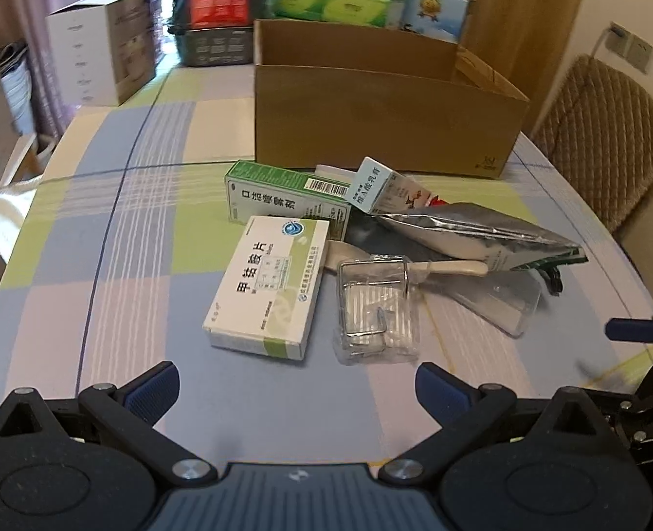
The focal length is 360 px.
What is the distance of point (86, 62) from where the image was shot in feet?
1.356

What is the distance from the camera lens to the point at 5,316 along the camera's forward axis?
234 mm

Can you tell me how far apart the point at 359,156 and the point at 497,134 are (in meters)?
0.185

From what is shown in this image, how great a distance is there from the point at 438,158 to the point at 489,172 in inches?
3.60

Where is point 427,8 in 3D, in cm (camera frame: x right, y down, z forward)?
(21.6, -51.9, 58.2)

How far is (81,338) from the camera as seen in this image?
0.241 meters

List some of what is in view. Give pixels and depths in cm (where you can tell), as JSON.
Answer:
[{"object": "clear plastic tray", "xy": [495, 301]}, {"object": "open cardboard box", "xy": [383, 118], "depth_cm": 37.3}, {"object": "checked tablecloth", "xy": [120, 240], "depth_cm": 31.4}, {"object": "wooden spatula", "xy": [446, 268], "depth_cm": 29.7}, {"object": "white medicine box", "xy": [269, 286], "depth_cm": 26.3}]

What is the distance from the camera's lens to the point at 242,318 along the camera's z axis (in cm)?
24.5

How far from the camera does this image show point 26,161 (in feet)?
3.124

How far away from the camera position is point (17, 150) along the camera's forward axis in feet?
3.016

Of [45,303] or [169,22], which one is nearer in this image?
[45,303]

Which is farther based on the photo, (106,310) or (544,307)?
(544,307)

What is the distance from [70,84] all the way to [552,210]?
0.785m

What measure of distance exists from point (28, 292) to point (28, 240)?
76 millimetres

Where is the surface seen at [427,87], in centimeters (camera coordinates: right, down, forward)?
(11.0, -18.9, 34.5)

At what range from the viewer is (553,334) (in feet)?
1.014

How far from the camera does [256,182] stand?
305mm

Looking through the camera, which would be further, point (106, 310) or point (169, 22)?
point (169, 22)
